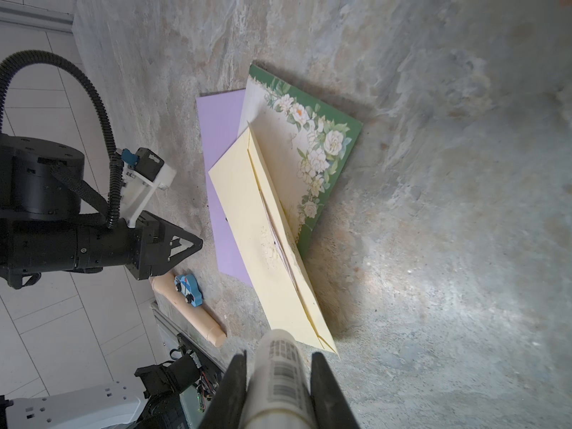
Q1. Under 60 cm from the camera, pixel column 88, row 253?
A1. yes

Q2. Can you tell me whether pixel column 257, row 188 or pixel column 530, row 402 is closer to the camera?
A2. pixel column 530, row 402

Q3. Is pixel column 481, row 277 more remote from the camera than pixel column 406, row 300?
A3. no

